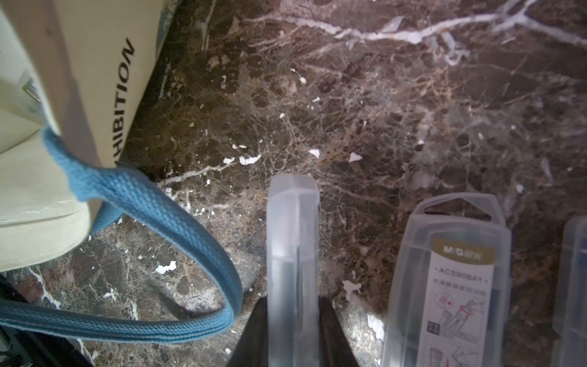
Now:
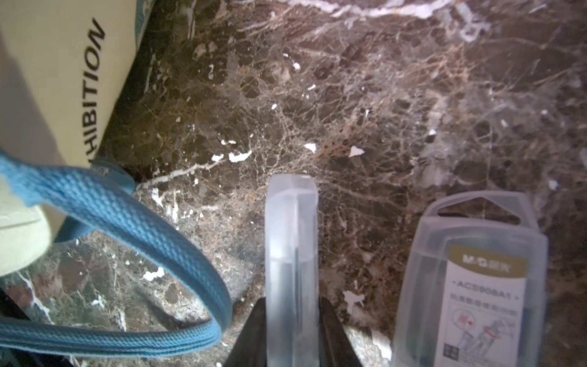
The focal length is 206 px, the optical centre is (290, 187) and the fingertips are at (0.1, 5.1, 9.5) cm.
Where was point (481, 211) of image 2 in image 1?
[461, 210]
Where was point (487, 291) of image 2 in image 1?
[463, 276]
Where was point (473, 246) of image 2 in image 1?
[452, 239]
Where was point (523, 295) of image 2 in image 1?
[491, 279]
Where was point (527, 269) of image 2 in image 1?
[495, 258]
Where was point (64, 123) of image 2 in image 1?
[100, 129]
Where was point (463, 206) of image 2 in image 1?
[446, 205]
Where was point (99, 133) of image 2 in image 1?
[124, 137]
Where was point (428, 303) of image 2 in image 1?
[415, 287]
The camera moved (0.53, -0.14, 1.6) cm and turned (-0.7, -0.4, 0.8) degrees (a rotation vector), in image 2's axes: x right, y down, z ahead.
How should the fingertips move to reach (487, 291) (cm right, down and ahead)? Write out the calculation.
Match in image 1: (463, 276)
Lens distortion: small
Without the rotation = (463, 276) rotated by (0.7, 0.4, -0.8) degrees = (466, 271)
Parallax in x = 466 - 487 = -21 px
Pixels from centre = 466 - 290 = 176 px
Depth = (focal length × move right - pixels from centre × move ahead) / parallax = (206 × 0.53 - 176 × 1.6) / (-21) = (109.18 - 281.6) / (-21) = -172.42 / (-21) = 8.2 cm
Right of the camera ≈ 7.9 cm
Down from the camera ≈ 3.9 cm
Offset = (right, down, depth) - fingertips = (7.9, 3.9, 8.2) - (0.1, 5.1, 9.5) = (7.8, -1.2, -1.3) cm
Is that point where the fingertips would close? no
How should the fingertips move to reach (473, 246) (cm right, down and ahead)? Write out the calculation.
Match in image 1: (452, 239)
Lens distortion: small
Without the rotation = (452, 239) rotated by (0.7, 0.4, -0.8) degrees = (455, 234)
Parallax in x = 455 - 473 = -18 px
Pixels from centre = 455 - 290 = 165 px
Depth = (focal length × move right - pixels from centre × move ahead) / parallax = (206 × 0.53 - 165 × 1.6) / (-18) = (109.18 - 264) / (-18) = -154.82 / (-18) = 8.6 cm
Right of the camera ≈ 7.7 cm
Down from the camera ≈ 2.3 cm
Offset = (right, down, depth) - fingertips = (7.7, 2.3, 8.6) - (0.1, 5.1, 9.5) = (7.6, -2.8, -0.9) cm
Is that point where the fingertips would close? no
